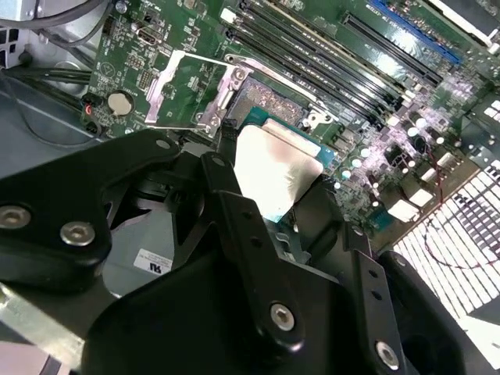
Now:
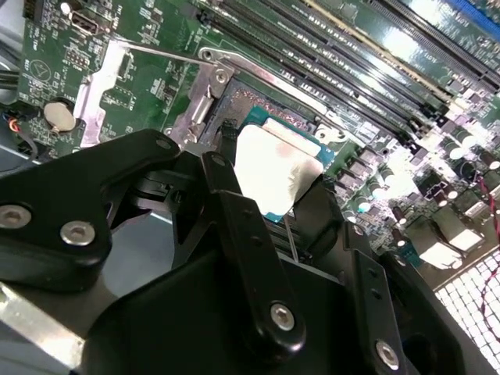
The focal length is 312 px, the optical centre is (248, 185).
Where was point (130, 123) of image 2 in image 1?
[171, 109]
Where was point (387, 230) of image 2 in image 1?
[365, 194]
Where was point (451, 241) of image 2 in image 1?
[411, 200]
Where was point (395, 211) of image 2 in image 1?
[371, 178]
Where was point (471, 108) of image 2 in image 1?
[421, 98]
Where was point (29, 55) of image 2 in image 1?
[100, 59]
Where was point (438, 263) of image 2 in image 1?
[403, 217]
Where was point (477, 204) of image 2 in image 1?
[429, 170]
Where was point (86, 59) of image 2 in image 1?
[142, 62]
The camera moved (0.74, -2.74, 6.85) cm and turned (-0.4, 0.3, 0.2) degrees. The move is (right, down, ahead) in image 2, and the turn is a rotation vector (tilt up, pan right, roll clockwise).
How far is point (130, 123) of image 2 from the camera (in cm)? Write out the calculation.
In image 1: (171, 109)
Lens distortion: small
With the camera's turn undone = (171, 109) rotated by (0.4, -0.3, -0.2) degrees = (169, 107)
Disparity in x = 169 − 130 = 39 px
Pixels from centre = 169 − 248 = -79 px
Depth = (focal length × move right − pixels from centre × move ahead) / disparity = (312 × 0.74 − (-79) × 6.85) / 39 = (230.88 − (-541.15)) / 39 = 772.03 / 39 = 19.8 cm
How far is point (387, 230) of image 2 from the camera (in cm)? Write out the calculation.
In image 1: (365, 194)
Lens distortion: small
With the camera's turn undone = (365, 194) rotated by (0.4, -0.3, -0.2) degrees = (363, 191)
Disparity in y = 191 − 230 = -39 px
Pixels from centre = 191 − 185 = 6 px
Depth = (focal length × move down − pixels from centre × move ahead) / disparity = (312 × (-2.74) − 6 × 6.85) / (-39) = (-854.88 − 41.1) / (-39) = -895.98 / (-39) = 23.0 cm
